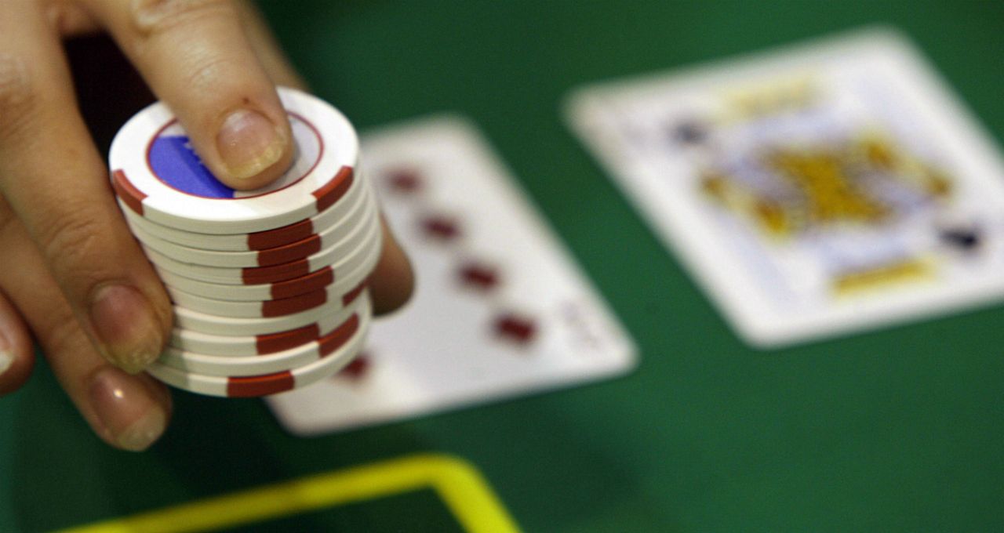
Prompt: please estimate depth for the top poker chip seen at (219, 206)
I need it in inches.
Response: 11.4 in

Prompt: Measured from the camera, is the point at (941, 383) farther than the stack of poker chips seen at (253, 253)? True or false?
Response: true

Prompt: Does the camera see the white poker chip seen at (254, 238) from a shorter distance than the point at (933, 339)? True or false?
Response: true

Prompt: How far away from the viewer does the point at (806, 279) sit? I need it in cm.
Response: 42.2 cm

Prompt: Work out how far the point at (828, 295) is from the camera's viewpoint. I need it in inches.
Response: 16.5 in

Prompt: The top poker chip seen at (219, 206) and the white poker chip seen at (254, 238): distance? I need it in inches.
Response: 0.3 in

